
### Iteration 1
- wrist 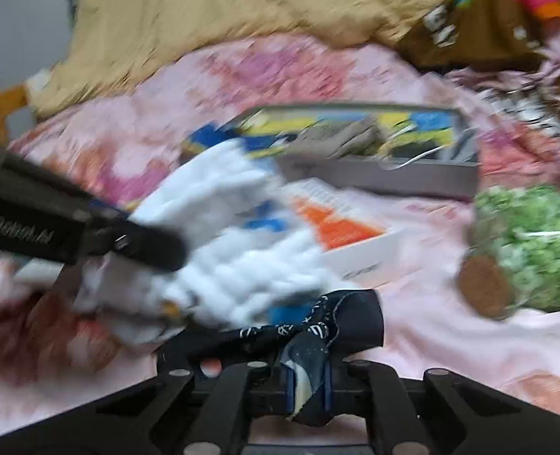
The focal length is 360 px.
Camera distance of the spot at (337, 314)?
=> 14 cm
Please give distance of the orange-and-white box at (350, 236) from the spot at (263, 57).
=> 63 cm

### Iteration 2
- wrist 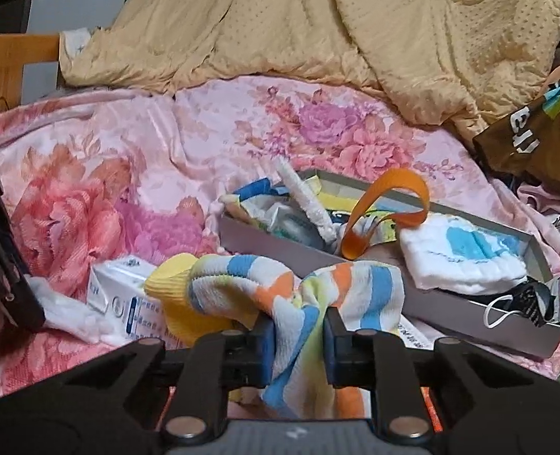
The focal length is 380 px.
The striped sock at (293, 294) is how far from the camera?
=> 14 cm

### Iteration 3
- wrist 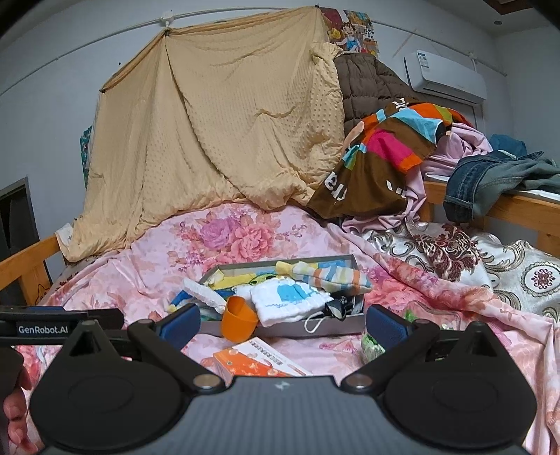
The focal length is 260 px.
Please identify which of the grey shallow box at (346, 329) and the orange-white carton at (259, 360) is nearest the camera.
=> the orange-white carton
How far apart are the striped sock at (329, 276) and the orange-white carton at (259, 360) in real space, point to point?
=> 17 cm
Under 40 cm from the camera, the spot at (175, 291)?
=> no
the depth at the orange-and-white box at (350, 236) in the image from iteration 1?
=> 24 cm
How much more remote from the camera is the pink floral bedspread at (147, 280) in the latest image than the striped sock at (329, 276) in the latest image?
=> 19 cm
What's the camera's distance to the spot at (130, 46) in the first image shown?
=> 82 cm
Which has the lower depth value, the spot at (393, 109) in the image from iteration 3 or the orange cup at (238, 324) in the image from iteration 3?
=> the orange cup at (238, 324) in the image from iteration 3
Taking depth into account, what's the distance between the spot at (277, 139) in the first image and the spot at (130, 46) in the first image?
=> 62 cm
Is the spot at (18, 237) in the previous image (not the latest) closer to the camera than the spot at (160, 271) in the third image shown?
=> yes
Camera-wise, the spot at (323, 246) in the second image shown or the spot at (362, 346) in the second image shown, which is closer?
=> the spot at (362, 346) in the second image shown
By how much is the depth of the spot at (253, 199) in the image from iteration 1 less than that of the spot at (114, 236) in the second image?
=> 14 cm
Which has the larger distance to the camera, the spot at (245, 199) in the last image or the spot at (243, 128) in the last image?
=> the spot at (243, 128) in the last image
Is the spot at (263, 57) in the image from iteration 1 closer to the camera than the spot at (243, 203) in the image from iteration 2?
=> no
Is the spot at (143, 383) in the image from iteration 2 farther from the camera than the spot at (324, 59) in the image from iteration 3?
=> no
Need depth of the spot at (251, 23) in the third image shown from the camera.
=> 103 cm
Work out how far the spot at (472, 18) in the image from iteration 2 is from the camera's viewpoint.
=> 81 cm
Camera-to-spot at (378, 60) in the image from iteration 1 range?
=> 69 cm
